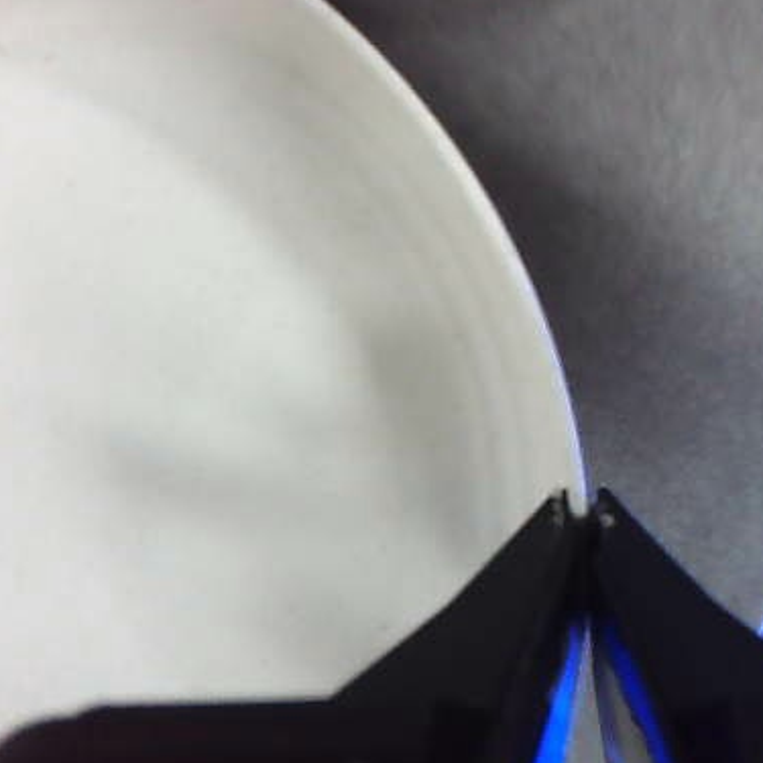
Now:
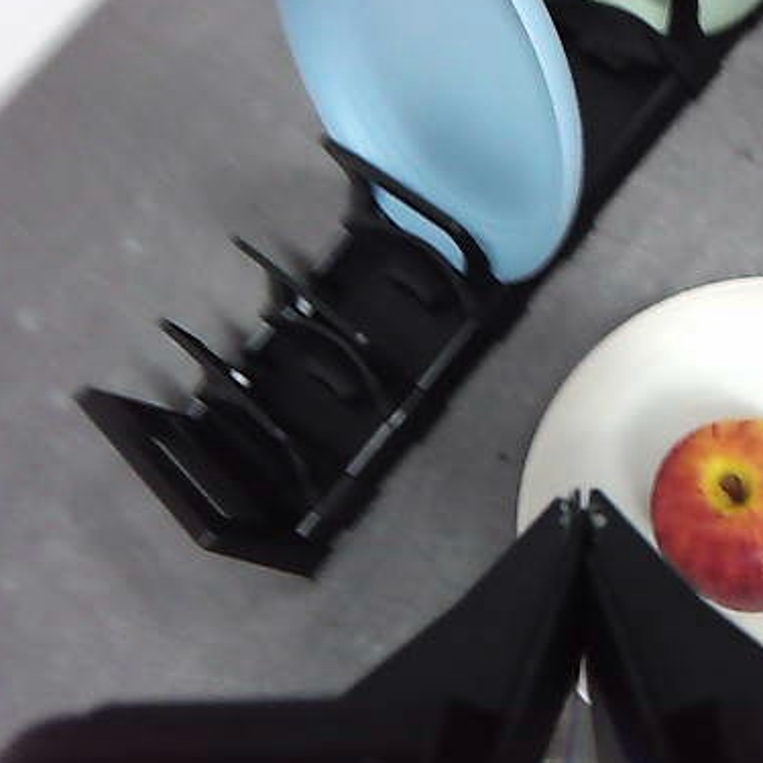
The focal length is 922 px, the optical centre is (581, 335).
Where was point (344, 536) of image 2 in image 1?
out of view
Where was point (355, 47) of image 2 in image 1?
out of view
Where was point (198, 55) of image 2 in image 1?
out of view
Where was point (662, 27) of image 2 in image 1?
out of view
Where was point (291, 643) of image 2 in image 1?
out of view
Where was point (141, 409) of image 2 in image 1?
out of view
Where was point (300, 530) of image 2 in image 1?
out of view
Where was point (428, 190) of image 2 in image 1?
out of view
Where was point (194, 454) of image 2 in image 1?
out of view
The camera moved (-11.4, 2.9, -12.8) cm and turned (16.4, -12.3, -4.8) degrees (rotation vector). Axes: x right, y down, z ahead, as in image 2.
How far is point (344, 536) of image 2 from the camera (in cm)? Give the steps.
Match in image 1: out of view, so can't triangulate
Depth by eye ≈ 45.4 cm
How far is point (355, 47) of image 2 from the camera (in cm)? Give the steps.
Match in image 1: out of view, so can't triangulate
Depth by eye ≈ 46.6 cm
